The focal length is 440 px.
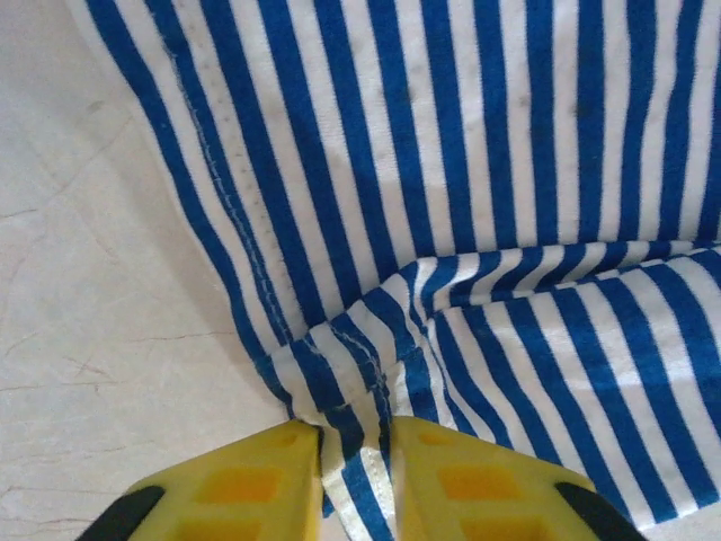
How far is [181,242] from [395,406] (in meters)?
0.057

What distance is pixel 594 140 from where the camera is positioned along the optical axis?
0.088 metres

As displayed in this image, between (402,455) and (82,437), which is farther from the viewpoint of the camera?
(82,437)

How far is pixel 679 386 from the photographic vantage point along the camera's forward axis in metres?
0.094

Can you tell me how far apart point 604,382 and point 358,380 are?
0.180 feet

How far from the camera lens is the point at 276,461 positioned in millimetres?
71

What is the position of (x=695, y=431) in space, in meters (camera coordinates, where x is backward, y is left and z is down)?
(-0.098, -0.076, 0.036)

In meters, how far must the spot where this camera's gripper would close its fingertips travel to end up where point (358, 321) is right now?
0.025

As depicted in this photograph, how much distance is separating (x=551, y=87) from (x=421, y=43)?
1.04 inches

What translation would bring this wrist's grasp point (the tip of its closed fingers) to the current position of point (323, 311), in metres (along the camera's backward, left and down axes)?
(-0.011, 0.008, -0.026)

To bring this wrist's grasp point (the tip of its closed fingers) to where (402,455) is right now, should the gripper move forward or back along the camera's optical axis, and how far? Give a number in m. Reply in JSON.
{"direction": "back", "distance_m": 0.018}

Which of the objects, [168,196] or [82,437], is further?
[82,437]

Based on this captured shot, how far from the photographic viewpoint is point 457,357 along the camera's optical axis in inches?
3.91

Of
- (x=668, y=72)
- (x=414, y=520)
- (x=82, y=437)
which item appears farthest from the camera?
(x=82, y=437)

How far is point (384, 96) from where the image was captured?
0.084 meters

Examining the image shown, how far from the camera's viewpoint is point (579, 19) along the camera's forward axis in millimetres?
80

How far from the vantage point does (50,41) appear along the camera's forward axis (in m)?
0.076

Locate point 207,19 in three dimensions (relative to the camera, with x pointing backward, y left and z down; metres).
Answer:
(-0.076, 0.025, -0.044)

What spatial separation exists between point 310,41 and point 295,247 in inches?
1.58

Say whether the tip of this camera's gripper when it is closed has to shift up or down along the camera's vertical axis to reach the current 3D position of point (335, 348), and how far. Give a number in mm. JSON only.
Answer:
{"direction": "up", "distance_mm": 19}

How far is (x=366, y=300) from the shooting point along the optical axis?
0.320 feet

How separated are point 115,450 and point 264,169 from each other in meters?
0.087

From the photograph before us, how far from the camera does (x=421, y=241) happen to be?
0.315 feet

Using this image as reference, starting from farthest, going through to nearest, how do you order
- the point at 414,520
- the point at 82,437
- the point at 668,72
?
the point at 82,437
the point at 668,72
the point at 414,520

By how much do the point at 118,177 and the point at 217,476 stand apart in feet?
0.195

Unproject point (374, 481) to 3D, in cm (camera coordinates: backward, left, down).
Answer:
(-9.4, -0.4, 4.5)

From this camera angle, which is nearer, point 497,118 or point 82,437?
point 497,118
